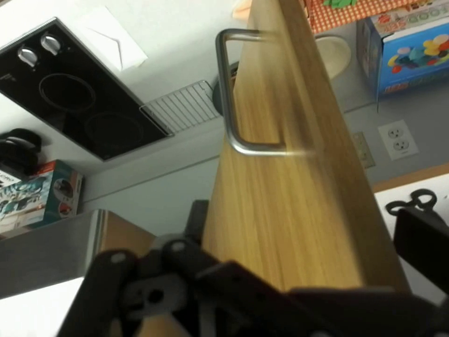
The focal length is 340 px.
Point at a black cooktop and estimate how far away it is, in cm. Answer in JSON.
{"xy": [43, 70], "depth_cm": 89.2}
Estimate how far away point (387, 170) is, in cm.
88.9
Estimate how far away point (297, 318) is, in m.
0.076
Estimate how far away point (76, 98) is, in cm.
98.3
